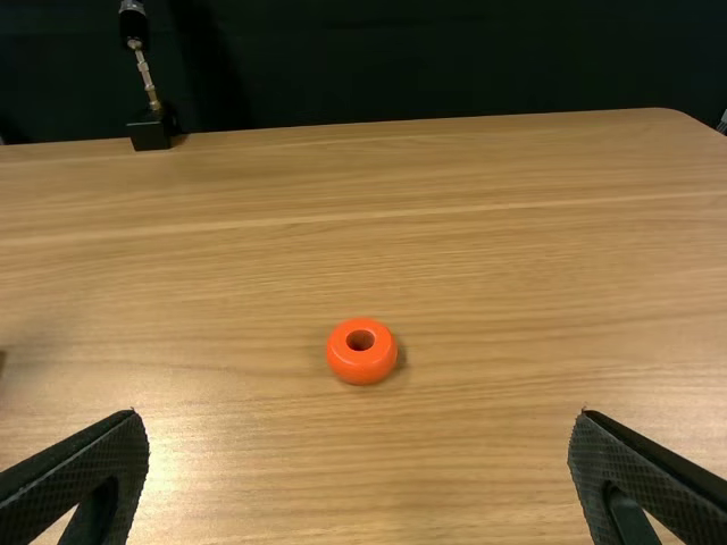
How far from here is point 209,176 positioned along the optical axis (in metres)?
0.49

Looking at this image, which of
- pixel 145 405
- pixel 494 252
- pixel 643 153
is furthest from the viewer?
pixel 643 153

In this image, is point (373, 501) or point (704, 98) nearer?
point (373, 501)

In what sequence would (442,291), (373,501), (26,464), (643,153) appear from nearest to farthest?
1. (26,464)
2. (373,501)
3. (442,291)
4. (643,153)

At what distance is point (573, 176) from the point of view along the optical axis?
0.46 m

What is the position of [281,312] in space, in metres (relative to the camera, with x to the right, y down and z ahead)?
(-0.054, 0.028, 0.318)

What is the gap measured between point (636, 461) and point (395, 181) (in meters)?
0.41

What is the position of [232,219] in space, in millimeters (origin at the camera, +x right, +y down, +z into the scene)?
(-117, -52, 417)

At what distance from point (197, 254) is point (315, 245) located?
0.10 metres

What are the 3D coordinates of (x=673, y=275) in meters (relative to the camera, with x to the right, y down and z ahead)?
(0.242, 0.001, 0.333)

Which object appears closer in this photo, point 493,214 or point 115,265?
point 115,265

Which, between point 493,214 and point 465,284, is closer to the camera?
point 465,284

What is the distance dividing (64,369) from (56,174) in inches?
12.97

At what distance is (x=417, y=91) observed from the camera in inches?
26.81

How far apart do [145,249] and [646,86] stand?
74.3cm

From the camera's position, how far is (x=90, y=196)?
464mm

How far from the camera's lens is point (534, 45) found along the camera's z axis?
0.64 metres

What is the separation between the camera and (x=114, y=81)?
2.212 feet

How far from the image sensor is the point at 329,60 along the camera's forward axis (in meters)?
0.66

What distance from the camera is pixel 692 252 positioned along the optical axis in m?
0.35

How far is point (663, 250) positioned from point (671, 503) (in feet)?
1.19

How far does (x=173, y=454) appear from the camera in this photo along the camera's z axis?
23.6 cm

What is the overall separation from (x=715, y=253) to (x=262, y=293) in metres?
0.36
